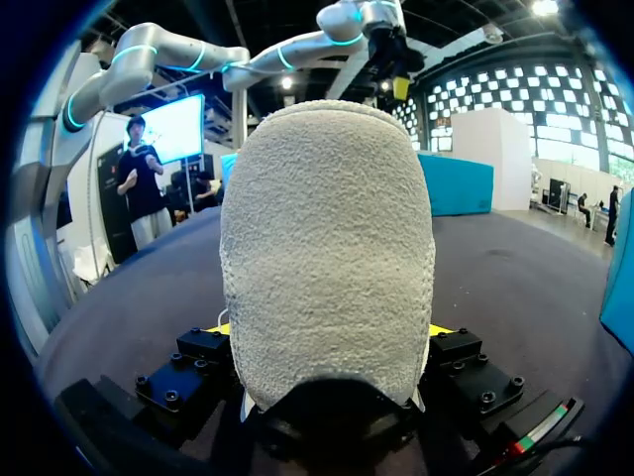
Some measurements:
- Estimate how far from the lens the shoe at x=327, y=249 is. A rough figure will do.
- 5 centimeters
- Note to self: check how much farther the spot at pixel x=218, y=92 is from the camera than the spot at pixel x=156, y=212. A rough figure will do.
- 260 centimeters
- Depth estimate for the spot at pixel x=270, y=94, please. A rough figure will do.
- 505 centimeters
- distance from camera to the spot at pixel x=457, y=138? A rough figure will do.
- 416 centimeters
